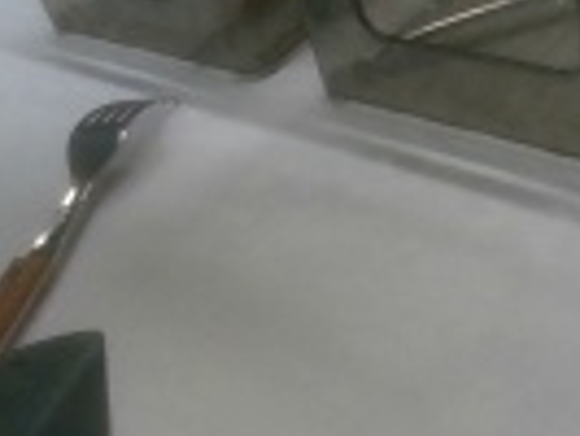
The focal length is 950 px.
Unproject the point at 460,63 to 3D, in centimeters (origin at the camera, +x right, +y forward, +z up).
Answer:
(5.3, 30.1, 4.8)

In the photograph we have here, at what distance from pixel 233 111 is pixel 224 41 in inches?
1.24

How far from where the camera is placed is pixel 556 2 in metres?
0.26

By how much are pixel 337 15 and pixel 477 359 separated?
14.0cm

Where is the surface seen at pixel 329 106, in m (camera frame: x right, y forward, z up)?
(0.015, 0.356, 0.040)

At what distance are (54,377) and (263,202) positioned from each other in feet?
0.77

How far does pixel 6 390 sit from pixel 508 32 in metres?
0.23

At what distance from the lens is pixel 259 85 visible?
38.0cm

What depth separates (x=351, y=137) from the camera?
337 mm

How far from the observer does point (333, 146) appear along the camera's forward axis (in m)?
0.34

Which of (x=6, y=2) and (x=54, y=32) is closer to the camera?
(x=54, y=32)

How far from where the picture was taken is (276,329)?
0.27 metres

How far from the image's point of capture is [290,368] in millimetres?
256

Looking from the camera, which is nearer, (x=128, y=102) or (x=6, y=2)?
(x=128, y=102)

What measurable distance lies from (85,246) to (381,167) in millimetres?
104

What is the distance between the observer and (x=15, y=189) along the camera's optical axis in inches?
14.51

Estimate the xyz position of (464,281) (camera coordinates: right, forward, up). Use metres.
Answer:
(0.049, 0.265, -0.018)

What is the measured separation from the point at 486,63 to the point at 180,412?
139 mm

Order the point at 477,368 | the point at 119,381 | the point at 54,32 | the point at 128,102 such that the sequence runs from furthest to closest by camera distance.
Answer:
the point at 54,32, the point at 128,102, the point at 119,381, the point at 477,368

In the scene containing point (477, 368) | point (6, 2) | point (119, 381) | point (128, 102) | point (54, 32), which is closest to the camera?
point (477, 368)

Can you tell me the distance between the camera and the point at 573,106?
279 mm

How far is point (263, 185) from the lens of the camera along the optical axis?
327mm

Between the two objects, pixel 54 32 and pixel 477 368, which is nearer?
pixel 477 368
